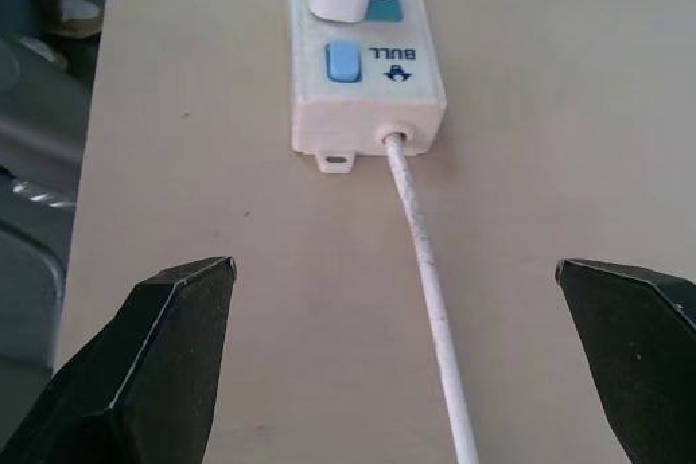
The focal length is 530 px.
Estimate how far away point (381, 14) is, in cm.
22.0
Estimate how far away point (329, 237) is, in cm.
22.1
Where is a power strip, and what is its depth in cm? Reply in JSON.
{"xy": [366, 75], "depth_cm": 20.2}
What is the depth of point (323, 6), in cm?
20.6
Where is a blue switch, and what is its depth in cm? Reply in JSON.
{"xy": [342, 51], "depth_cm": 20.2}
